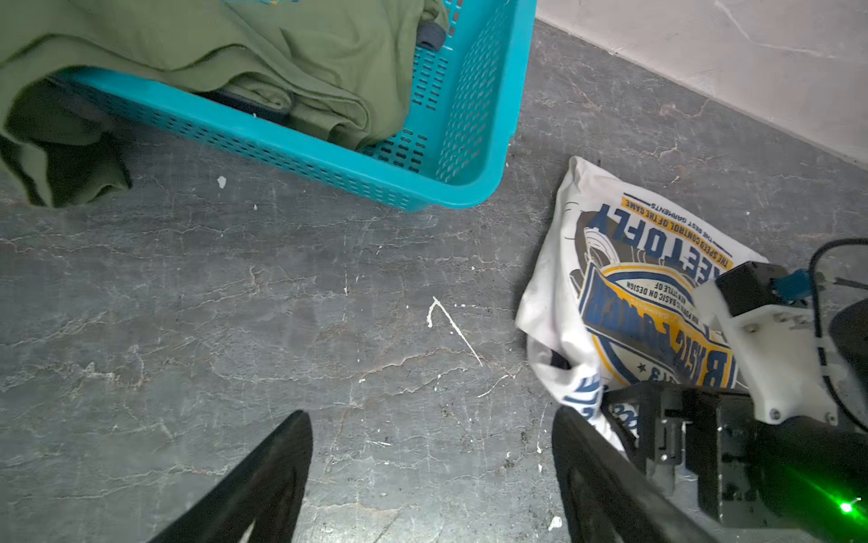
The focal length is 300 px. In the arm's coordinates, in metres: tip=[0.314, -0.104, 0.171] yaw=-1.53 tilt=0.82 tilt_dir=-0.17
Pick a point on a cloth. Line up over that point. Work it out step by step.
Cloth: at (318, 59)
Where the gripper would land: (385, 399)
Gap right in the image ~ -0.075 m
Gap up in the image ~ 0.265 m
Image right, in the arm's axes = (cos(yaw), sin(yaw)) = (cos(-1.53), sin(-1.53)) = (0.041, -0.999)
Image up, in the arm's axes = (-sin(yaw), cos(yaw)) = (0.999, 0.041)
Move = gap right * image right + gap up * image up = -0.075 * (0.041, -0.999) + 0.265 * (0.999, 0.041) = (0.262, 0.086) m
New position = tip + move = (0.314, -0.104) + (0.262, 0.086) = (0.576, -0.018) m
Distance to move = sqrt(0.262**2 + 0.086**2) = 0.276 m
Already lined up (within 0.02 m)? 0.276 >= 0.02, so no
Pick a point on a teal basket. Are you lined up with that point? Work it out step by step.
Teal basket: at (435, 142)
Where the gripper would land: (385, 399)
Gap right in the image ~ 0.039 m
Gap up in the image ~ 0.226 m
Image right, in the arm's axes = (cos(yaw), sin(yaw)) = (cos(-1.53), sin(-1.53)) = (0.041, -0.999)
Image up, in the arm's axes = (-sin(yaw), cos(yaw)) = (0.999, 0.041)
Move = gap right * image right + gap up * image up = 0.039 * (0.041, -0.999) + 0.226 * (0.999, 0.041) = (0.227, -0.030) m
New position = tip + move = (0.314, -0.104) + (0.227, -0.030) = (0.541, -0.134) m
Distance to move = sqrt(0.227**2 + (-0.030)**2) = 0.229 m
Lined up (within 0.02 m)? 0.229 >= 0.02, so no
